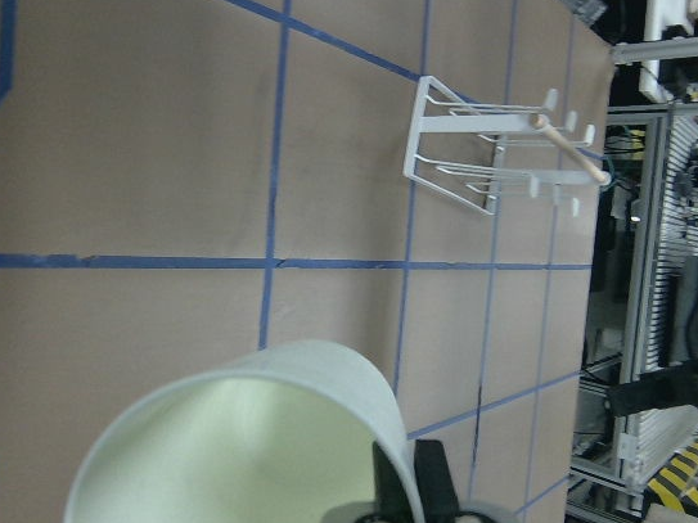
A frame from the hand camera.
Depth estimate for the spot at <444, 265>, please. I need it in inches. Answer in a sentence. The photo places the spot at <444, 265> at a depth of 33.5 in.
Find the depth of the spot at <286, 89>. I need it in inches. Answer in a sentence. Along the camera's viewing axis, the spot at <286, 89> is 23.1 in out.
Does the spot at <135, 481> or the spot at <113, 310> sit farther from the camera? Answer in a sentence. Seen from the camera, of the spot at <135, 481> and the spot at <113, 310> the further one is the spot at <113, 310>.
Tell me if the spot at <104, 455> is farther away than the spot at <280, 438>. Nope
